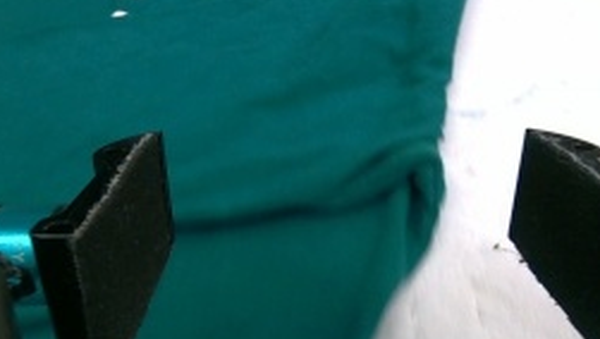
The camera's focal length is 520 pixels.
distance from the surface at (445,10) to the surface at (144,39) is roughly 14 cm
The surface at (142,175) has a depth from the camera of 10 cm.
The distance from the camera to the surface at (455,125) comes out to 19 cm.
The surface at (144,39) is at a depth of 24 cm.
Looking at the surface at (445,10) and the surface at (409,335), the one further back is the surface at (445,10).
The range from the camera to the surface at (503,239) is 16 cm.
